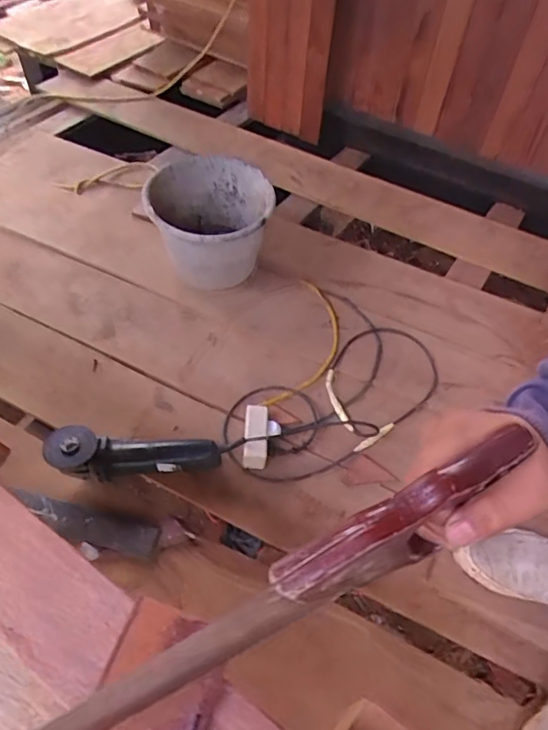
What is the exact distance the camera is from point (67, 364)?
41.17 inches

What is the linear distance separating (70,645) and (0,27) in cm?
249.3

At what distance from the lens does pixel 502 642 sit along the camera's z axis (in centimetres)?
79.7

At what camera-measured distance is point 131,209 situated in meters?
1.28

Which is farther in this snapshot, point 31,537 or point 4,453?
point 4,453

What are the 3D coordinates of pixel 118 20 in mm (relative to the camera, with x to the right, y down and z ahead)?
(-479, -1063, 1594)

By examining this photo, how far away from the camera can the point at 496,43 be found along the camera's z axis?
1.09m

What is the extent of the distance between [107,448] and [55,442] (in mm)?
85

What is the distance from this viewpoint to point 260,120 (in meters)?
1.48

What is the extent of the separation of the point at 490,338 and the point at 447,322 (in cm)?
9.5

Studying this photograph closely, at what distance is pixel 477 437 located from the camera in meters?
0.30

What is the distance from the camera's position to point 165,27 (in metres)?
1.53

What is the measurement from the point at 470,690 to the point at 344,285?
824 mm

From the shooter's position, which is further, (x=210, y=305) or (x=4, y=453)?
(x=210, y=305)

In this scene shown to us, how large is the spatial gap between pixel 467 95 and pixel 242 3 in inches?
22.31

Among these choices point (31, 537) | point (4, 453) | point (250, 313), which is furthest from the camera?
point (250, 313)

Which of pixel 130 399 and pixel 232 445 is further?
pixel 130 399

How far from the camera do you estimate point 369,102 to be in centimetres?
133.2

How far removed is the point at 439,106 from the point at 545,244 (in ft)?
1.41

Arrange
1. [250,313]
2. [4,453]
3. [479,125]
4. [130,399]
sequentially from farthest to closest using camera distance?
[479,125] > [250,313] > [130,399] > [4,453]

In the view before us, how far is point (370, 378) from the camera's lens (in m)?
1.06

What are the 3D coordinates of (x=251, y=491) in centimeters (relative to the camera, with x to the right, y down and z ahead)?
(-3.9, 21.7, 89.1)

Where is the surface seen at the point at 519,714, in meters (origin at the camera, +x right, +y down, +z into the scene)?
(0.349, 0.497, 0.735)
